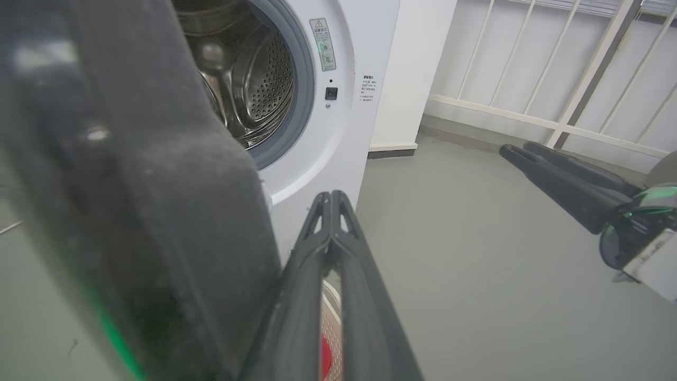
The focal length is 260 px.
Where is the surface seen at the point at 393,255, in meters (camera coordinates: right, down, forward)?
(0.180, 0.228, 0.812)

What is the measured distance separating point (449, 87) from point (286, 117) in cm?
167.7

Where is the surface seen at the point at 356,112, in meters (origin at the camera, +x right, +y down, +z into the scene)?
(0.039, -0.136, 0.500)

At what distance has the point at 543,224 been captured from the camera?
41.09 inches

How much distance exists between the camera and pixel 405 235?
2.934ft

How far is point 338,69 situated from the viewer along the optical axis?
1.513 ft

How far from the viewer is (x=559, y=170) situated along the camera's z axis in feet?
0.740

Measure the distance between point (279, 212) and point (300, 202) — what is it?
1.98 inches

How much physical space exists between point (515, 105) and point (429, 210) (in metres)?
1.253

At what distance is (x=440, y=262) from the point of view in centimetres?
80.7

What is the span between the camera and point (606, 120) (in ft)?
5.004

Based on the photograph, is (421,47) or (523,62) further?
(523,62)

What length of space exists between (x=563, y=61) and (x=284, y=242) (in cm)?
193.8

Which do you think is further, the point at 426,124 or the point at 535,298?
the point at 426,124

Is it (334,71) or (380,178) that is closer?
(334,71)

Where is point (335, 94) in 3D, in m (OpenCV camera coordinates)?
(-0.001, -0.166, 0.484)

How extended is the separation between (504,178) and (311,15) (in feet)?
4.411

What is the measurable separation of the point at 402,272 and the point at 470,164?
959 millimetres

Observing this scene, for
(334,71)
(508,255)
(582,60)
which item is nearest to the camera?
(334,71)

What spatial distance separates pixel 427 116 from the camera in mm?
1818

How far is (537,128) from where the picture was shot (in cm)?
171.5

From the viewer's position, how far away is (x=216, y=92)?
2.430 feet

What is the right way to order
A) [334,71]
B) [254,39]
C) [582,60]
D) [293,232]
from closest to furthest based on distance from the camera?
[334,71] → [293,232] → [254,39] → [582,60]
